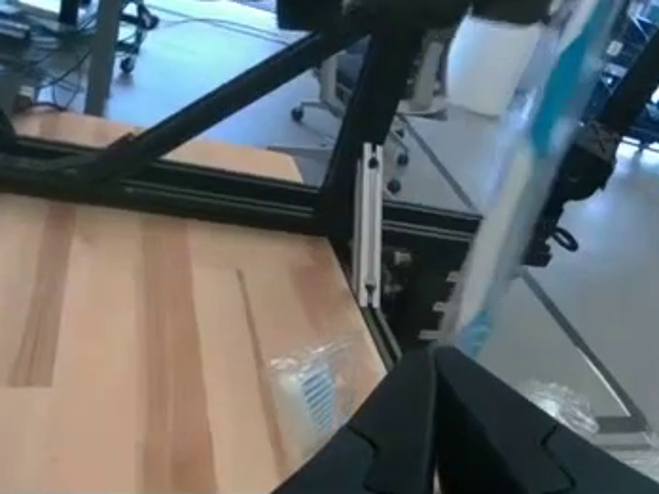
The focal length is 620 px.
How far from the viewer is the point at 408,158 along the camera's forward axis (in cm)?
346.6

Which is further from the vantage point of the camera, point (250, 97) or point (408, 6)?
point (250, 97)

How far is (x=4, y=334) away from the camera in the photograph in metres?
0.396

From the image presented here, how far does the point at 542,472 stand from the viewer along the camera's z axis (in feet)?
0.199

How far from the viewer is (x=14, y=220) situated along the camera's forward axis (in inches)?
19.54

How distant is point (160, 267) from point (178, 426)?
0.162 meters

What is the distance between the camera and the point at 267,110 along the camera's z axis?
3343 mm

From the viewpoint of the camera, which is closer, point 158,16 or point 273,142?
point 273,142

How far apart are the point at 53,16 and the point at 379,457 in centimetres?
314.7

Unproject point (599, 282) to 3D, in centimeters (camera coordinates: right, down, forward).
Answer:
(129.1, 17.2, 282.7)

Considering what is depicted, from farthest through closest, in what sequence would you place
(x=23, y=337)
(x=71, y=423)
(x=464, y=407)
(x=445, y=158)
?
(x=445, y=158), (x=23, y=337), (x=71, y=423), (x=464, y=407)

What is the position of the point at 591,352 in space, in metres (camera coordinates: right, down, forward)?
(0.994, 0.402, 2.233)

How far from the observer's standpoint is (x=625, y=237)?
11.330 feet

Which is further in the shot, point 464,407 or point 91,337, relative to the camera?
point 91,337

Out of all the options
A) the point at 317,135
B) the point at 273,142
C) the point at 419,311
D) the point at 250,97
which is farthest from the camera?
the point at 317,135

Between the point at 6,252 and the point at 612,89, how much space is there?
0.572m

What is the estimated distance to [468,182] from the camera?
3.447 meters

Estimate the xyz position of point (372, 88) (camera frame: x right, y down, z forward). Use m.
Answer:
(0.039, -0.142, 0.552)

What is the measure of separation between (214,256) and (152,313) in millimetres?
99

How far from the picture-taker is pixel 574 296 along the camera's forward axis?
8.636 ft

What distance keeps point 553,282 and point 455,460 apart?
2.786 metres

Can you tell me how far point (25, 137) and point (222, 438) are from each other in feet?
1.143

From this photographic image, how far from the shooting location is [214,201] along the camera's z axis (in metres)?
0.582
